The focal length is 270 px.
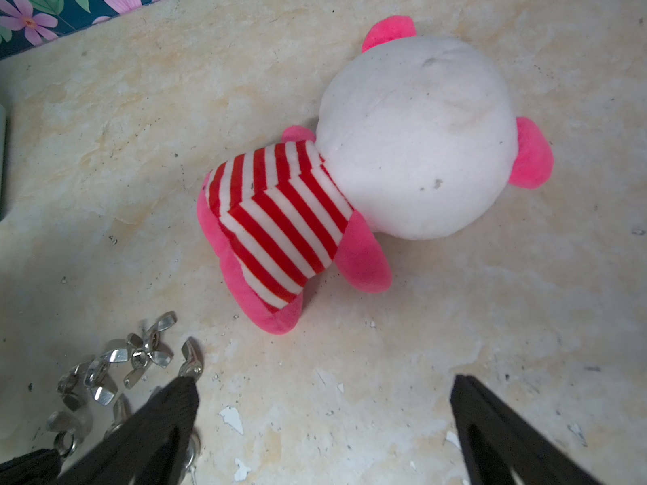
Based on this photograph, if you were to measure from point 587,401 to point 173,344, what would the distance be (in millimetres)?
266

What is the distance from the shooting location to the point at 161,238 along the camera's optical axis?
22.6 cm

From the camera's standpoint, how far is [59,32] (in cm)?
31.2

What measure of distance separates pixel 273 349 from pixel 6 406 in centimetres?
22.5

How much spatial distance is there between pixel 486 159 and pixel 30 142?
1.378ft

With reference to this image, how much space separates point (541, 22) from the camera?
8.82 inches

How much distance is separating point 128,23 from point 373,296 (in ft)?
1.268

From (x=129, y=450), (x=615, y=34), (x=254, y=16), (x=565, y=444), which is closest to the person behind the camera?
(x=129, y=450)

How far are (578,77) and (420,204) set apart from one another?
188mm

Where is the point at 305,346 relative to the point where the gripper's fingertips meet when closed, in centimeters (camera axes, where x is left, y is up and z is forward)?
(0.9, -1.8, 9.2)

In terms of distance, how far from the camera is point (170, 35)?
0.281 meters

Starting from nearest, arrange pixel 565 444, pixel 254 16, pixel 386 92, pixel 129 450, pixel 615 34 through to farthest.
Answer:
pixel 129 450 < pixel 386 92 < pixel 565 444 < pixel 615 34 < pixel 254 16

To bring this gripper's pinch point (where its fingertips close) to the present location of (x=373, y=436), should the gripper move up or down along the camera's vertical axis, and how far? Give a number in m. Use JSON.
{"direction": "down", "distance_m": 0.062}

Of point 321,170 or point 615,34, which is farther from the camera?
point 615,34

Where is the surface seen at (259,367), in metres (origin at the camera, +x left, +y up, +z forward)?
(0.045, -0.082, 0.190)

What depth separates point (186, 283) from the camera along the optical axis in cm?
21.3

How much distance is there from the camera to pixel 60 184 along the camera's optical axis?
0.844 feet

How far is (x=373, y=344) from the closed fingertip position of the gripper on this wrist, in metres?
0.095

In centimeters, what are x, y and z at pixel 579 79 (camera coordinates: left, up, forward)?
(-19.0, 11.3, 20.8)

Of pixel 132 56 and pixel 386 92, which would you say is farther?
pixel 132 56

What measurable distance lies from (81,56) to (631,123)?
515 mm

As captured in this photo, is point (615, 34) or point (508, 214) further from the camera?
point (615, 34)

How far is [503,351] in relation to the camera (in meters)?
0.173

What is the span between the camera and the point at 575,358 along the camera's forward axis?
0.168 meters

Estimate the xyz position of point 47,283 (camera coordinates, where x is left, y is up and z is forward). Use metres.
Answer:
(0.248, -0.035, 0.233)

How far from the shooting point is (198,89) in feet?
0.844

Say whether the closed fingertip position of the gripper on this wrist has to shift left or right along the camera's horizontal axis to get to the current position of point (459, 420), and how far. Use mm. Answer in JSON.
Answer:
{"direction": "right", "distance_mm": 49}
